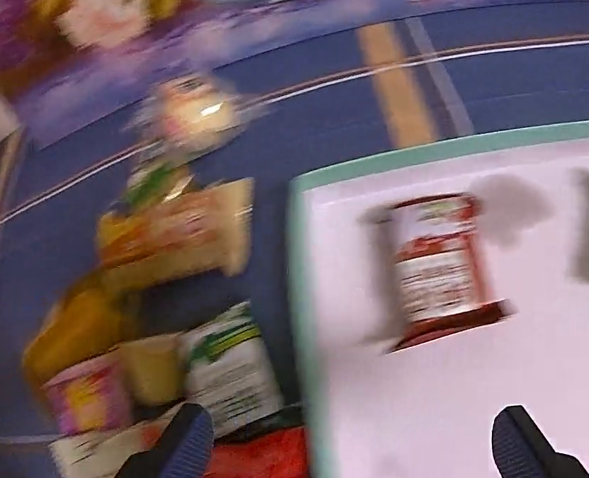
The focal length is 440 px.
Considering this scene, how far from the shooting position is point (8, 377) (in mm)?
300

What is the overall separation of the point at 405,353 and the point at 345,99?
19.0cm

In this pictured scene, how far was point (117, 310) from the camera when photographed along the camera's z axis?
0.250 metres

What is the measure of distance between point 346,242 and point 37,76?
1.140 ft

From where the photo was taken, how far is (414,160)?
24.0 cm

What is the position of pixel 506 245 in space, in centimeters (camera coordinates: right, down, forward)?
(11.6, 0.2, 22.1)

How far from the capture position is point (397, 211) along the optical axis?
0.740 feet

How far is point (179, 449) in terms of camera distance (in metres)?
0.086

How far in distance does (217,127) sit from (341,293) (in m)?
0.145

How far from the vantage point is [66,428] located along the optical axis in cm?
21.4

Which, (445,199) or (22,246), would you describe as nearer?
(445,199)

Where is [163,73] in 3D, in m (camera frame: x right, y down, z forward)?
(-0.124, -0.156, 0.375)

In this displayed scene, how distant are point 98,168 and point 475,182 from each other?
1.032ft

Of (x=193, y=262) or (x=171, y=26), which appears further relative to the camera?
(x=171, y=26)

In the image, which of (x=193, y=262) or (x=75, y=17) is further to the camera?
(x=75, y=17)

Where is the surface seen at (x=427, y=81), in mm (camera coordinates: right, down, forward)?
(94, -119, 296)

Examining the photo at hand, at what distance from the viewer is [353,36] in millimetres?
342

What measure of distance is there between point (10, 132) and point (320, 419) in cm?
54.5

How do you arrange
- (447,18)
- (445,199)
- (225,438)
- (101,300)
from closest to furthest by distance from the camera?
1. (225,438)
2. (445,199)
3. (101,300)
4. (447,18)

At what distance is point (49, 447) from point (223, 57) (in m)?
0.348

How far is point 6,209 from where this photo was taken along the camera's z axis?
1.319 feet

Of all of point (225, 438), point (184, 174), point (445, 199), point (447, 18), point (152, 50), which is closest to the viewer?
point (225, 438)

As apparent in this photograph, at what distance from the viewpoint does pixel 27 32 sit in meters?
0.318
